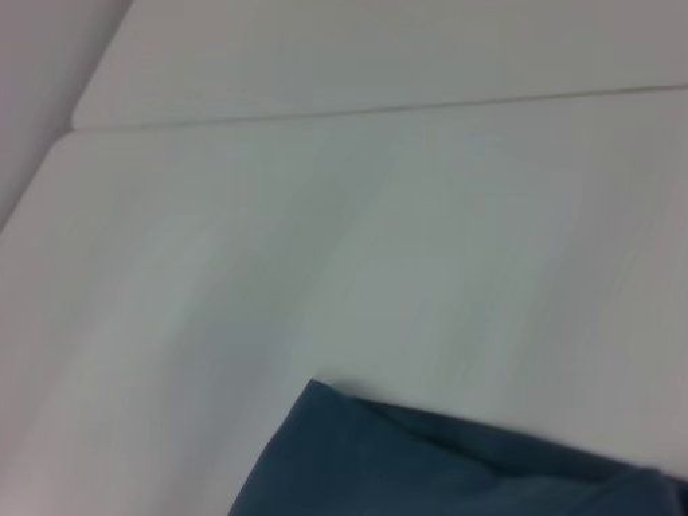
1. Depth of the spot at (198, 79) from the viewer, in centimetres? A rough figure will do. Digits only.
66
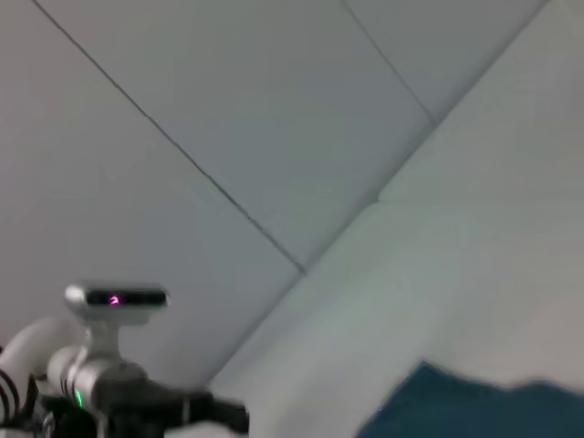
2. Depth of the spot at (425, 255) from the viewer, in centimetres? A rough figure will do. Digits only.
72
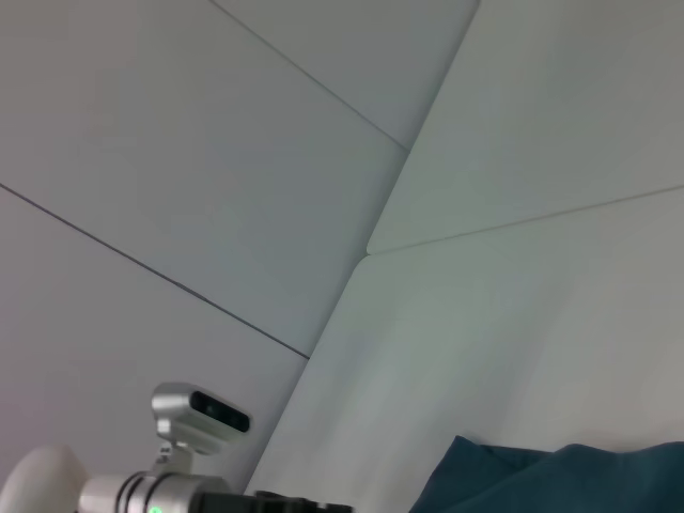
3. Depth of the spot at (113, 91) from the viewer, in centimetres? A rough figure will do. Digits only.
88
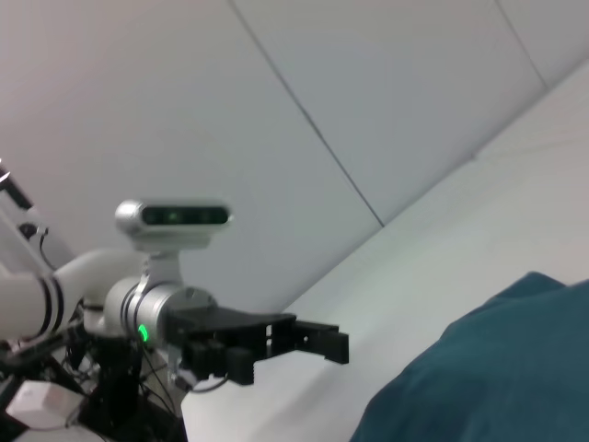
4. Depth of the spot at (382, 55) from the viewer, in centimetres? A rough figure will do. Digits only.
90
